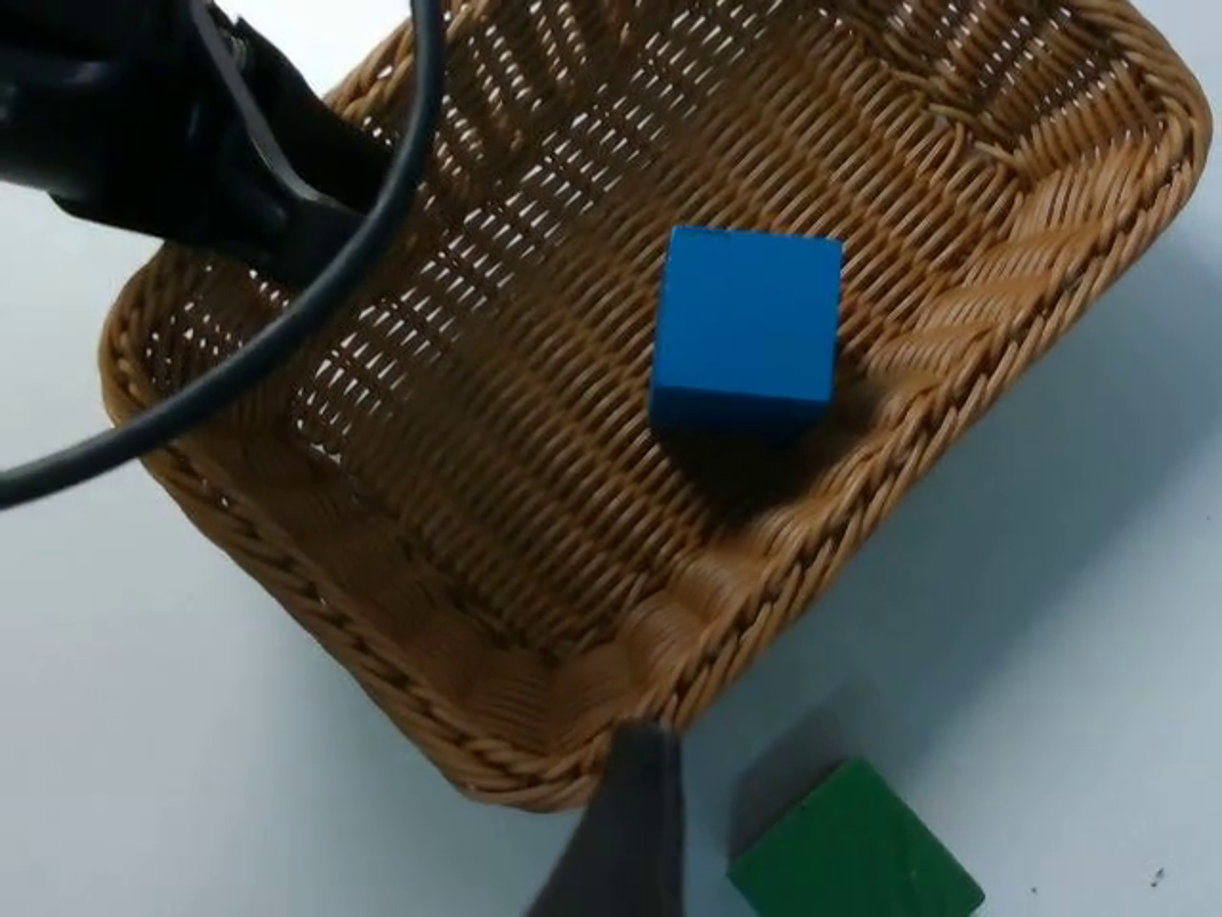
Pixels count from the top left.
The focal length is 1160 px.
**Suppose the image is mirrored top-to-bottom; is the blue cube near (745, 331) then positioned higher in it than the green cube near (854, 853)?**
no

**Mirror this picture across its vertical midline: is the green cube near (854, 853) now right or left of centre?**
left

